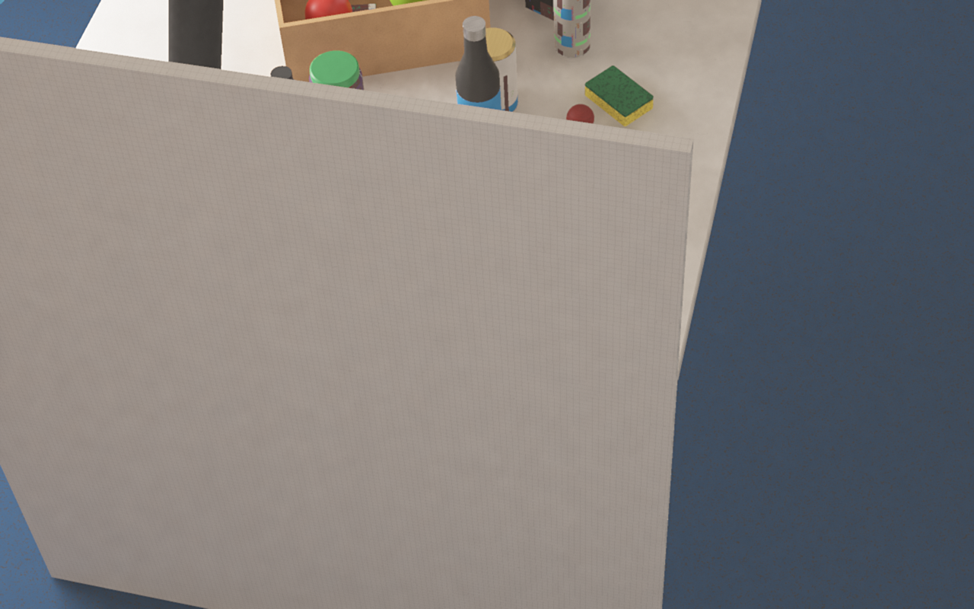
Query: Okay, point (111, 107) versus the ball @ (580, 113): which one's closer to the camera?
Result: Point (111, 107).
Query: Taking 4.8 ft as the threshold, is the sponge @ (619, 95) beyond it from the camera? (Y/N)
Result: Y.
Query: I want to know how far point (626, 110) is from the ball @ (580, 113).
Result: 0.2 ft.
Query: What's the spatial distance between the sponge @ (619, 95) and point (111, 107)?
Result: 2.7 ft.
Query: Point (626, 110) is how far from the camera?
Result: 8.5 ft.
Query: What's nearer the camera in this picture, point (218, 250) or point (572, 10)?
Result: Point (218, 250).
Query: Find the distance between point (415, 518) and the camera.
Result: 8.4 ft.
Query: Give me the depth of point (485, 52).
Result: 8.0 ft.
